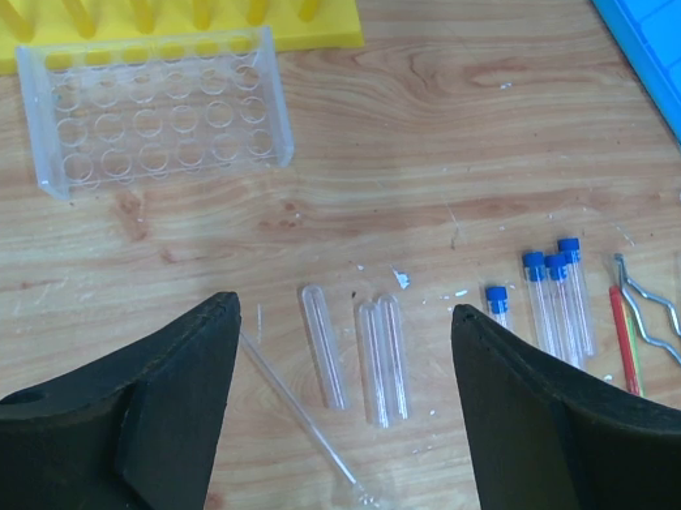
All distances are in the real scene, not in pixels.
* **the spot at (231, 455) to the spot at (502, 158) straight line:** 26.1 cm.
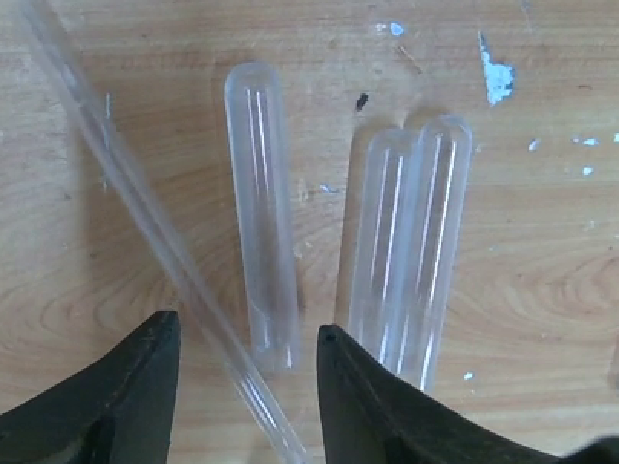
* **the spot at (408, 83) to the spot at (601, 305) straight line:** 9.2 cm.
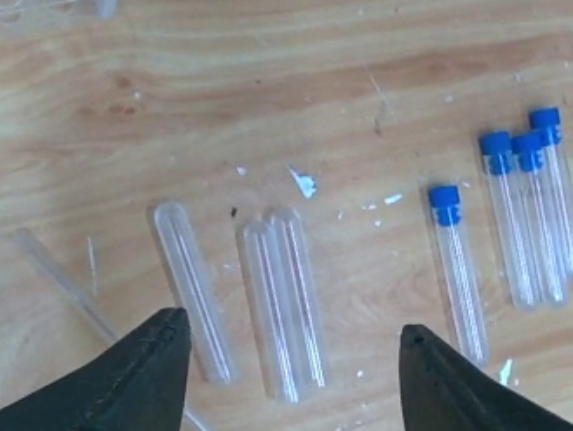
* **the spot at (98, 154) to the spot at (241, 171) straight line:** 5.8 cm.
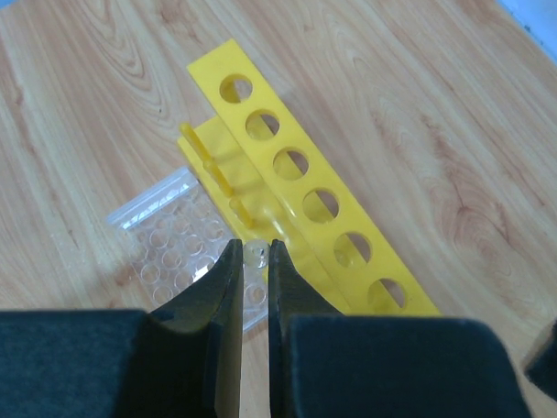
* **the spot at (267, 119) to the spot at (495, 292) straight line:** 23.9 cm.
